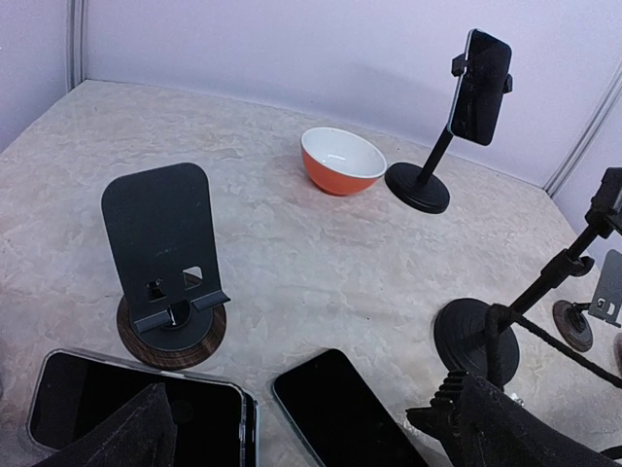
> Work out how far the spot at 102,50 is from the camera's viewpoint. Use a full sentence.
In camera coordinates, the spot at 102,50 has a depth of 20.2 inches.
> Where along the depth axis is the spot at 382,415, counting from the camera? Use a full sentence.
The picture puts the spot at 382,415 at a depth of 9.7 inches.
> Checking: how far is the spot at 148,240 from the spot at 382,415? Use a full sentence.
The spot at 382,415 lies at a distance from the spot at 148,240 of about 8.5 inches.
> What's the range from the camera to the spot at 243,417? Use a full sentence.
The range from the camera to the spot at 243,417 is 8.2 inches.
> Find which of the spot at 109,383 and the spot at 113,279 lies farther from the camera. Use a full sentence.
Between the spot at 113,279 and the spot at 109,383, the one that lies farther from the camera is the spot at 113,279.
